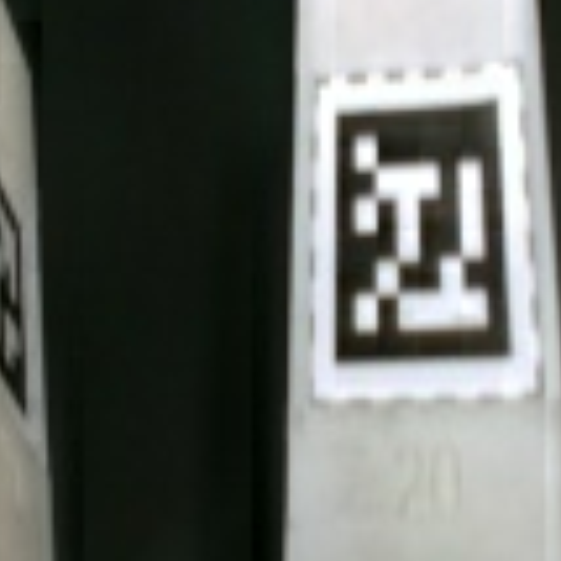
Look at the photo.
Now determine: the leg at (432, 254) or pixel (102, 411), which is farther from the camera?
pixel (102, 411)
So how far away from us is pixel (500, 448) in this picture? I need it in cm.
8.7 centimetres
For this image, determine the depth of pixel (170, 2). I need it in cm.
14.9 centimetres
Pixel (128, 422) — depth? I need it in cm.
12.7 centimetres
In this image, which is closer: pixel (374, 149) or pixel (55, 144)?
pixel (374, 149)
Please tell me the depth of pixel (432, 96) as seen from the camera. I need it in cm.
10.1 centimetres
